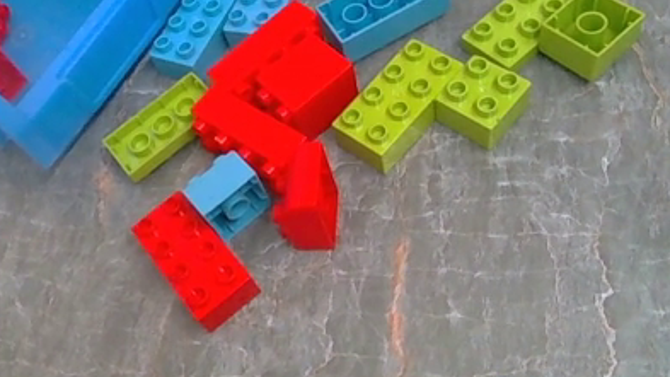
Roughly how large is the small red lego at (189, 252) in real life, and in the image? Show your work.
Physical span ≈ 6.5 cm
Edges: (156, 208), (234, 312)
Span in pixels = √((234 − 156)² + (312 − 208)²) = 130 px
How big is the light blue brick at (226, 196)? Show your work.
Physical span ≈ 3.1 cm
Edges: (205, 216), (255, 172)
Span in pixels = √((255 − 205)² + (216 − 172)²) = 67 px
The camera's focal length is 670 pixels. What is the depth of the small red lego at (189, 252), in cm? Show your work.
Distance from the camera = focal length × physical span ÷ span in pixels = 670 × 6.5 ÷ 130 = 33.5 cm
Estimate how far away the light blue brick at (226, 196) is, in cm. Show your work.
Distance from the camera = focal length × physical span ÷ span in pixels = 670 × 3.1 ÷ 67 = 31.0 cm
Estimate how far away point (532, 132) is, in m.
0.32
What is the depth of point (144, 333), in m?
0.33
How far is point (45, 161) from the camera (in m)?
0.36
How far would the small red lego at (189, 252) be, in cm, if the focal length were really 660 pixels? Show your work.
Distance from the camera = focal length × physical span ÷ span in pixels = 660 × 6.5 ÷ 130 = 33.0 cm
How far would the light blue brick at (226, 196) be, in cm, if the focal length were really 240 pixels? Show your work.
Distance from the camera = focal length × physical span ÷ span in pixels = 240 × 3.1 ÷ 67 = 11.1 cm
